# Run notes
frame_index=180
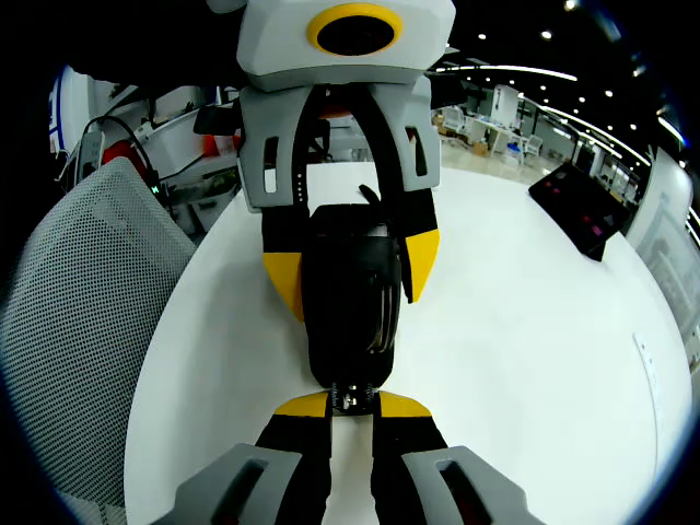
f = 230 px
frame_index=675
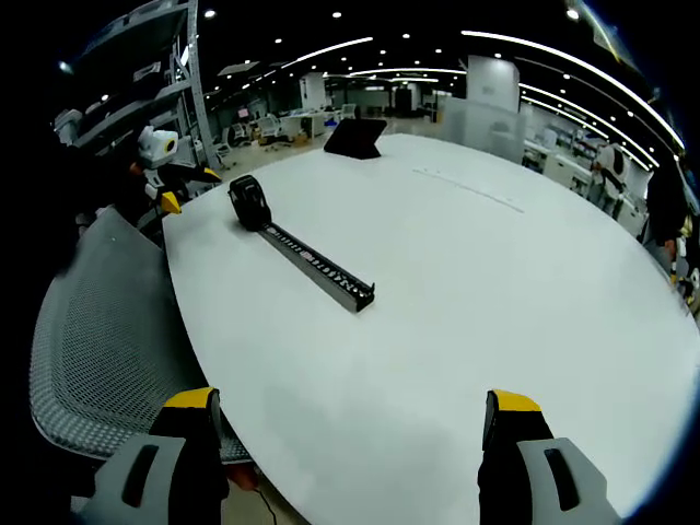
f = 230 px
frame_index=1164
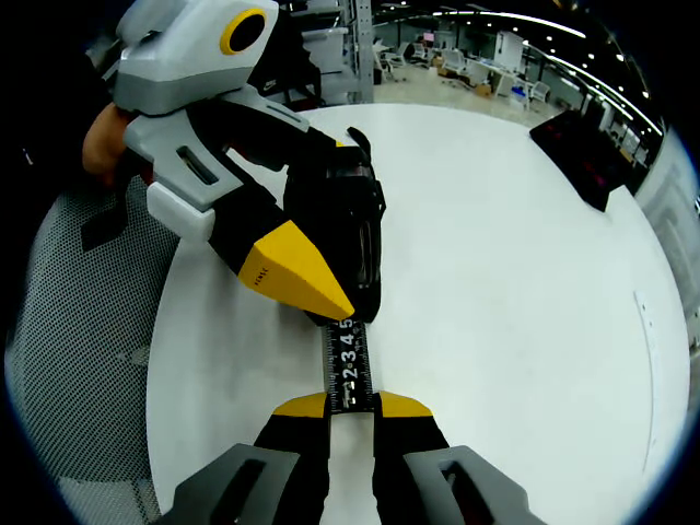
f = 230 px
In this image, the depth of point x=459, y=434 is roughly 10.9 cm.
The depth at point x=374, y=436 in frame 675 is 14.0 cm.
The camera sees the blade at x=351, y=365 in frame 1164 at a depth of 11.4 cm.
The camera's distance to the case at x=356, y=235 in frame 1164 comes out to 10.9 cm.
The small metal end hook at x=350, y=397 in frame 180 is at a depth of 11.6 cm.
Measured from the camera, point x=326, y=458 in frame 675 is 12.8 cm away.
